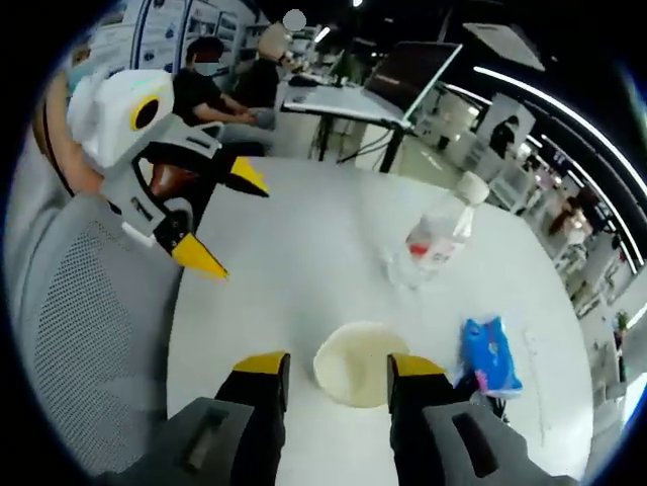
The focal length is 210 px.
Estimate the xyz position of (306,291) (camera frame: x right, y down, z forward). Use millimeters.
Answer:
(-32, 45, 250)

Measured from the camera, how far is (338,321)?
0.771 feet

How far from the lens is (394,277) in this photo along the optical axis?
0.926ft

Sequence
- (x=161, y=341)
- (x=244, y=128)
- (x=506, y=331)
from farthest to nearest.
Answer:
(x=244, y=128)
(x=506, y=331)
(x=161, y=341)

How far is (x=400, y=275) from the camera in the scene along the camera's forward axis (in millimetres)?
270

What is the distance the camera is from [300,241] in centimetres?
29.7

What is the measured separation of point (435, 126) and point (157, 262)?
4693 mm

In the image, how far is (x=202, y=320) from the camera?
0.192m

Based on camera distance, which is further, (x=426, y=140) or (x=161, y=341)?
(x=426, y=140)

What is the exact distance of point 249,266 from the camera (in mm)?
250

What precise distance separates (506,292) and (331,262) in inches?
15.45

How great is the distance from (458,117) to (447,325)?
4809 millimetres

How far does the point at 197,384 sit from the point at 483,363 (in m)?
0.329

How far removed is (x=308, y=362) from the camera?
0.646ft

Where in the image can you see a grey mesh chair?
[86,335]

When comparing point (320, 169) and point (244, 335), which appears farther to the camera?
point (320, 169)

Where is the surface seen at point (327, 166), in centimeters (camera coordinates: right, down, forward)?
(-1.6, -19.5, 45.9)

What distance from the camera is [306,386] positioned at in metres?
0.180
